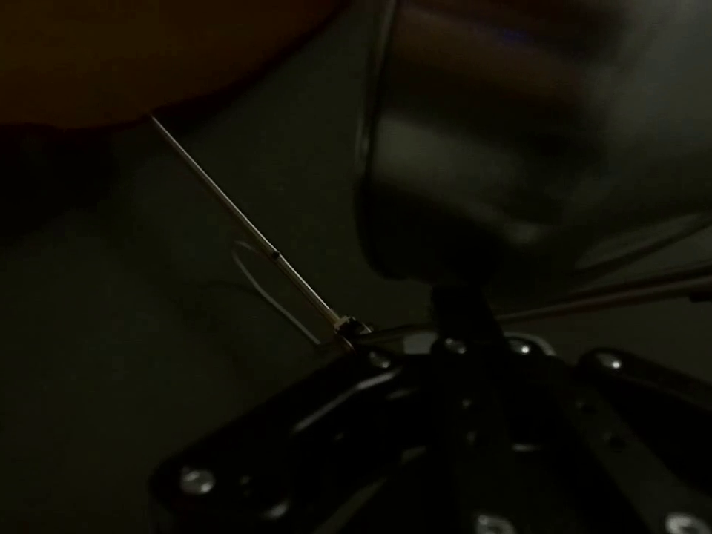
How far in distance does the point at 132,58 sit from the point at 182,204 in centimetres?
26.6

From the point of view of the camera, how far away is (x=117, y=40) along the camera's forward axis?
28.47 inches

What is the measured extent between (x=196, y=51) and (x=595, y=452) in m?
0.86

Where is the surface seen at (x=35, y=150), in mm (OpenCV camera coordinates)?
(-596, -217, 1008)

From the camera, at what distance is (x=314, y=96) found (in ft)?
3.11

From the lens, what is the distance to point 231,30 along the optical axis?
837 mm

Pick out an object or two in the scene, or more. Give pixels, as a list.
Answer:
- thin pole (248,225)

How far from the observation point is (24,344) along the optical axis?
896 mm

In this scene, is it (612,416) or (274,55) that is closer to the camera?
(612,416)

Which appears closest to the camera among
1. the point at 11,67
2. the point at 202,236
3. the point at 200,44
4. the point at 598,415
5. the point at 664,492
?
the point at 664,492

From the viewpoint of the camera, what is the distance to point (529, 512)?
77 mm

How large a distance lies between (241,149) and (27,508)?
0.65 m

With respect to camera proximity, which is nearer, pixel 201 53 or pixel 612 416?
pixel 612 416

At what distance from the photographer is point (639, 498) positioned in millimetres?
73

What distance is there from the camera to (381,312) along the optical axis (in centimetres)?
82.5

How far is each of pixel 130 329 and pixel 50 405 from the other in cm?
16.6

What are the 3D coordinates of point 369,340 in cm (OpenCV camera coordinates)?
(1.6, 8.8, 64.9)

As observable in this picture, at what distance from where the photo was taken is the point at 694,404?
105 mm
